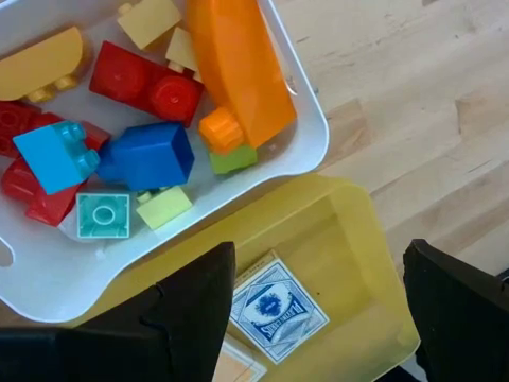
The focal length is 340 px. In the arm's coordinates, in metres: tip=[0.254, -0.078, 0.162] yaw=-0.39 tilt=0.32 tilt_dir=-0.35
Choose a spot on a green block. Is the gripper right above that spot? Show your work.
Green block: at (243, 157)
Going straight down, the gripper lands at: (239, 159)
Offset right in the image: about 0.004 m
Offset up in the image: about 0.002 m
Image right, in the arm's axes = (cos(yaw), sin(yaw)) = (cos(-0.39), sin(-0.39)) = (0.925, -0.380)
Image up, in the arm's axes = (-sin(yaw), cos(yaw)) = (0.380, 0.925)
Move = offset right * image right + offset up * image up = 0.004 * (0.925, -0.380) + 0.002 * (0.380, 0.925) = (0.004, 0.000) m
New position = tip + move = (0.254, -0.078) + (0.004, 0.000) = (0.258, -0.078) m
Length of the move = sqrt(0.004^2 + 0.000^2) = 0.004 m
Lined up (within 0.02 m)? 0.004 < 0.02, so yes
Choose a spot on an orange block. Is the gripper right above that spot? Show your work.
Orange block: at (235, 57)
Going straight down, the gripper lands at: (239, 159)
Offset right in the image: about -0.003 m
Offset up in the image: about 0.063 m
Image right, in the arm's axes = (cos(yaw), sin(yaw)) = (cos(-0.39), sin(-0.39)) = (0.925, -0.380)
Image up, in the arm's axes = (-sin(yaw), cos(yaw)) = (0.380, 0.925)
Move = offset right * image right + offset up * image up = -0.003 * (0.925, -0.380) + 0.063 * (0.380, 0.925) = (0.021, 0.059) m
New position = tip + move = (0.254, -0.078) + (0.021, 0.059) = (0.275, -0.019) m
Length of the move = sqrt(0.021^2 + 0.059^2) = 0.063 m
Lined up (within 0.02 m)? 0.063 >= 0.02, so no
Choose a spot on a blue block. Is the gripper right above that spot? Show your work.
Blue block: at (62, 160)
Going straight down, the gripper lands at: (239, 159)
Offset right in the image: about -0.097 m
Offset up in the image: about 0.014 m
Image right, in the arm's axes = (cos(yaw), sin(yaw)) = (cos(-0.39), sin(-0.39)) = (0.925, -0.380)
Image up, in the arm's axes = (-sin(yaw), cos(yaw)) = (0.380, 0.925)
Move = offset right * image right + offset up * image up = -0.097 * (0.925, -0.380) + 0.014 * (0.380, 0.925) = (-0.084, 0.050) m
New position = tip + move = (0.254, -0.078) + (-0.084, 0.050) = (0.170, -0.028) m
Length of the move = sqrt((-0.084)^2 + 0.050^2) = 0.098 m
Lined up (within 0.02 m)? 0.098 >= 0.02, so no
